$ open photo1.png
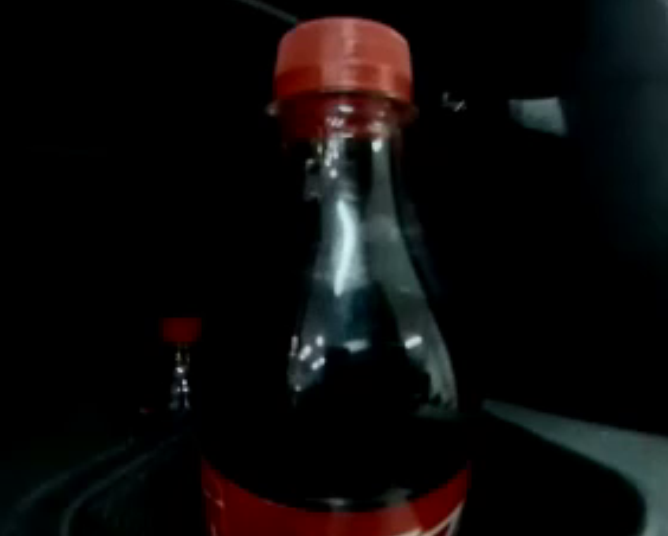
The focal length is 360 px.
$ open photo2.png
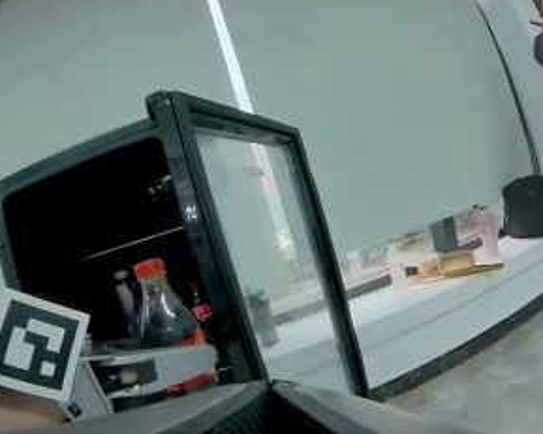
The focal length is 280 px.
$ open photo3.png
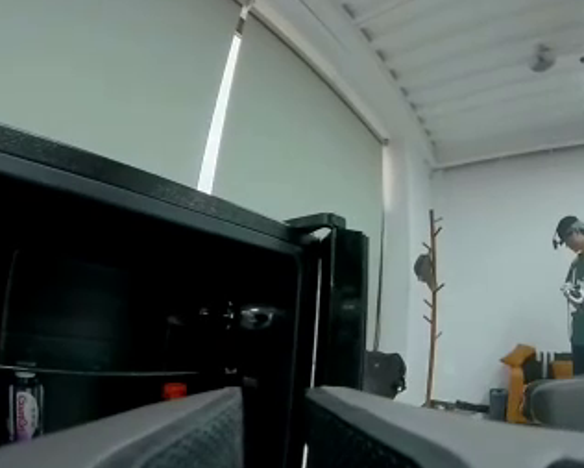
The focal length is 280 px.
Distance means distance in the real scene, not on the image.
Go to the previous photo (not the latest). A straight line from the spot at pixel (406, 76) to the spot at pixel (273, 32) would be 689 millimeters long.
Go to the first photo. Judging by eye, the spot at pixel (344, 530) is 80 millimeters from the camera.
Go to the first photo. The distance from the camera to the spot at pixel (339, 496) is 81 millimeters.
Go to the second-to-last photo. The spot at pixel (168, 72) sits 1136 millimeters from the camera.
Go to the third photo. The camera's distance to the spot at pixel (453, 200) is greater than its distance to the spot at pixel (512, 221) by 463 millimeters.
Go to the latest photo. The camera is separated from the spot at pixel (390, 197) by 2456 millimeters.
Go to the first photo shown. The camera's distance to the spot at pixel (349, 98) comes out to 95 millimeters.
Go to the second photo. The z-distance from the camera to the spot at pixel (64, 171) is 409 millimeters.
